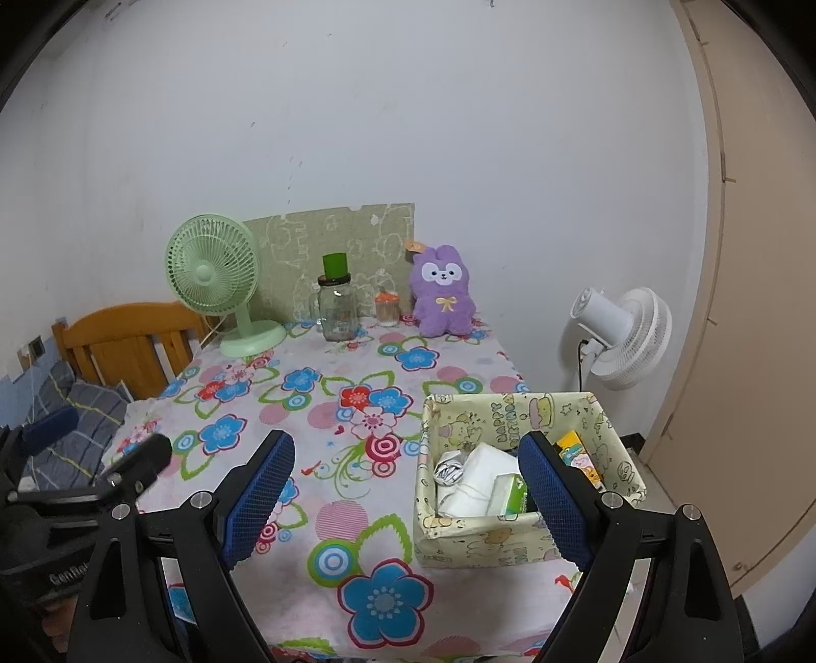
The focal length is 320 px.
Q: Which has the larger distance to the camera, the green fan or the tabletop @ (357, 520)? Reply in plain English.
A: I'd go with the green fan.
Q: width check, the purple plush vs 20 centimeters: is it wider
A: no
Q: From the camera's point of view, is the fabric box or the purple plush farther away? Reply in plain English.
A: The purple plush lies farther out.
Q: What distance separates the green tissue pack from the camera? Reply in plain English.
A: 24 centimeters.
